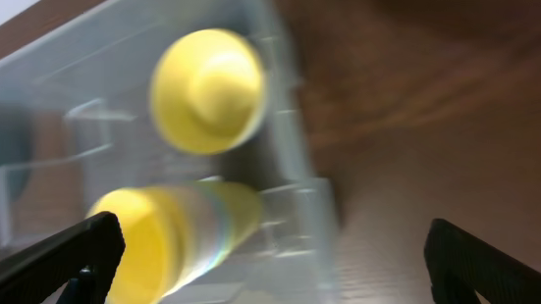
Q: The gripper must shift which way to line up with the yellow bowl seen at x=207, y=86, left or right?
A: left
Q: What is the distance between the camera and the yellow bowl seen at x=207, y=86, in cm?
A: 34.6 cm
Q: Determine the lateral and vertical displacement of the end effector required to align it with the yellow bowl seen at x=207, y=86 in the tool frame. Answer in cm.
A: left by 6.8 cm and down by 3.3 cm
